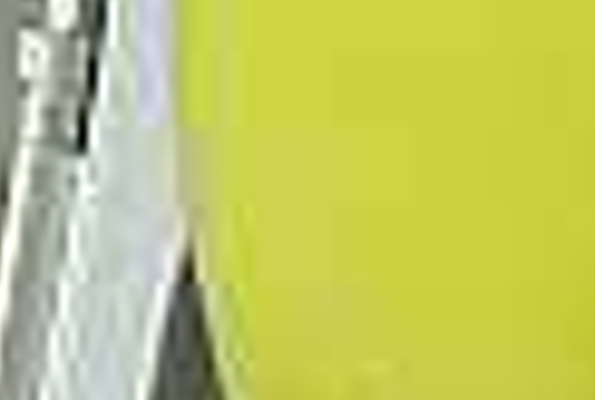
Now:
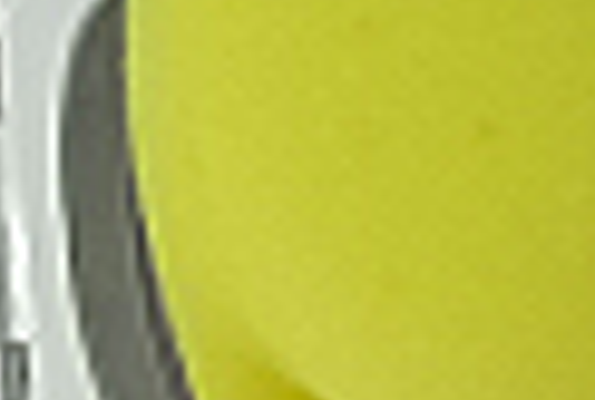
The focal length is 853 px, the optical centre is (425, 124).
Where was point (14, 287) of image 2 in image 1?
out of view
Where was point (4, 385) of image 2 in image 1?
out of view
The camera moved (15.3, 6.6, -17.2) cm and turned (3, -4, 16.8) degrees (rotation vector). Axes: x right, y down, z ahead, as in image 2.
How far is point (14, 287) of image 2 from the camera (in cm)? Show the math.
In image 1: out of view, so can't triangulate
Depth ≈ 48.7 cm
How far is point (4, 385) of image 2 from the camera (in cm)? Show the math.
In image 1: out of view, so can't triangulate
Depth ≈ 48.4 cm
